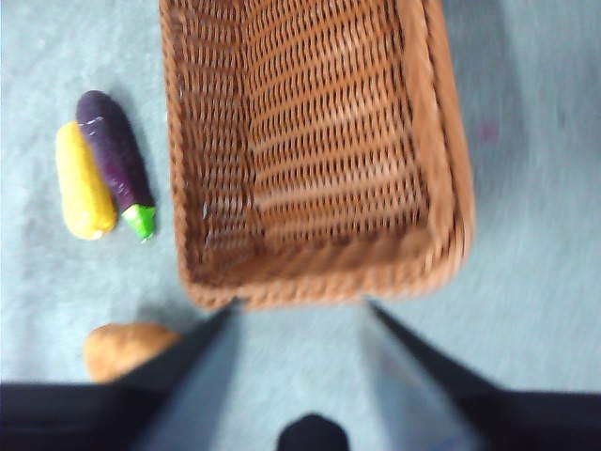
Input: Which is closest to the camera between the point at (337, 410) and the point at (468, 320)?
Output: the point at (468, 320)
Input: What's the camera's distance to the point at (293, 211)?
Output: approx. 297 millimeters
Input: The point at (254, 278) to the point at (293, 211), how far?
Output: approx. 64 millimeters
